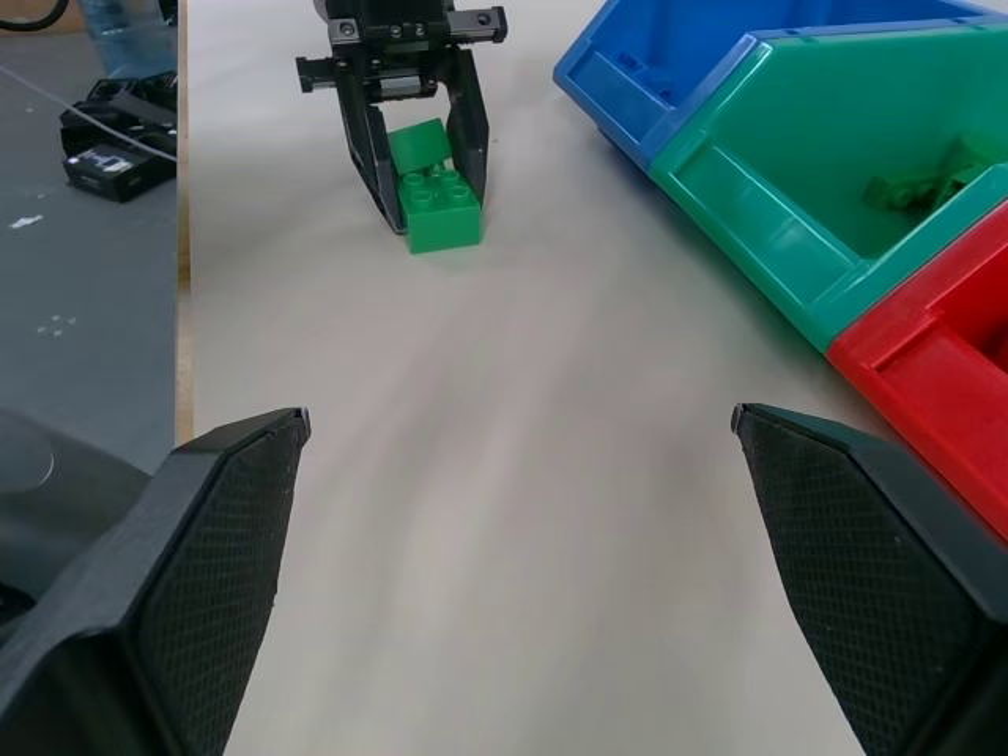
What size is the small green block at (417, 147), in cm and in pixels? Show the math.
Real size ≈ 2.6 cm
Opposite edges: (392, 156), (446, 138)
Size in the image = √((446 - 392)² + (156 - 138)²) = 57 px
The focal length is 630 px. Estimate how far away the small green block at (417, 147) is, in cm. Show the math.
Distance from the camera = focal length × real size / size in the image = 630 × 2.6 / 57 = 28.7 cm
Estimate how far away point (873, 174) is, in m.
0.284
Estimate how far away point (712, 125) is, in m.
0.245
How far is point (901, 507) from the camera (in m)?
0.066
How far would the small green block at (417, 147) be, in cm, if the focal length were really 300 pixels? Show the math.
Distance from the camera = focal length × real size / size in the image = 300 × 2.6 / 57 = 13.7 cm
